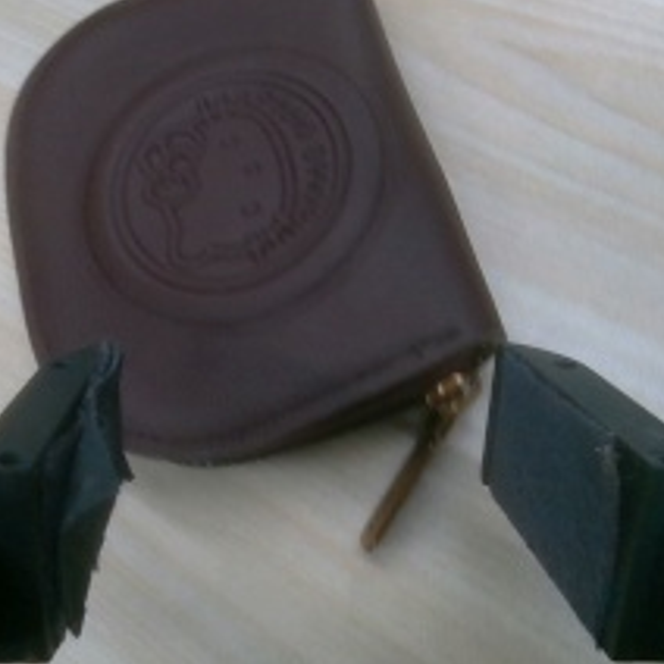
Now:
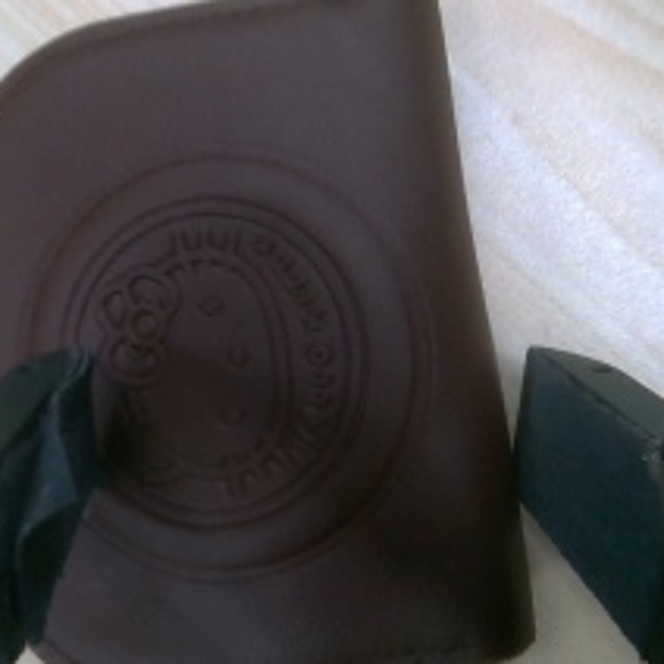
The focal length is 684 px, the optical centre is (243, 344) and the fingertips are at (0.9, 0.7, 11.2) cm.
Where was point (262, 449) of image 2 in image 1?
[276, 225]
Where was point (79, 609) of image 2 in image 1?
[141, 381]
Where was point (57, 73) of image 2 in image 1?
[101, 27]
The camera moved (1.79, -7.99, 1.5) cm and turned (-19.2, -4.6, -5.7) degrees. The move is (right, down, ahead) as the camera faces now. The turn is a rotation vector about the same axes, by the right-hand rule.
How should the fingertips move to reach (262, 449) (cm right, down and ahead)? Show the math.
Same point in image 1: (276, 225)
Lens distortion: small
Without the rotation = (276, 225) rotated by (19.2, 4.6, 5.7) degrees = (365, -31)
Parallax in y = -31 - 449 = -480 px
Pixels from centre = -31 - 344 = -375 px
Depth = (focal length × move down - pixels from centre × move ahead) / parallax = (684 × (-7.99) - (-375) × 1.5) / (-480) = (-5465.16 - (-562.5)) / (-480) = -4902.66 / (-480) = 10.2 cm
Right of the camera = (x - centre x) × depth / focal length = (262 - 243) × 10.2 / 684 = 0.3 cm
Down from the camera = (y - centre y) × depth / focal length = (449 - 344) × 10.2 / 684 = 1.6 cm
From the fingertips = (right, down, depth) - fingertips = (0.3, 1.6, 10.2) - (0.9, 0.7, 11.2) = (-0.6, 0.9, -1.0) cm
If I closed now, would that point be between the fingertips? yes
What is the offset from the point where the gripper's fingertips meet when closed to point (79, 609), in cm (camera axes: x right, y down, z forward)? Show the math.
Same point in image 1: (141, 381)
Lens distortion: small
Without the rotation = (141, 381) rotated by (19.2, 4.6, 5.7) degrees = (202, 139)
Parallax in y = 139 - 609 = -470 px
Pixels from centre = 139 - 344 = -205 px
Depth = (focal length × move down - pixels from centre × move ahead) / parallax = (684 × (-7.99) - (-205) × 1.5) / (-470) = (-5465.16 - (-307.5)) / (-470) = -5157.66 / (-470) = 11.0 cm
Right of the camera = (x - centre x) × depth / focal length = (79 - 243) × 11.0 / 684 = -2.6 cm
Down from the camera = (y - centre y) × depth / focal length = (609 - 344) × 11.0 / 684 = 4.3 cm
From the fingertips = (right, down, depth) - fingertips = (-2.6, 4.3, 11.0) - (0.9, 0.7, 11.2) = (-3.5, 3.6, -0.2) cm
If I closed now, would that point be between the fingertips? no
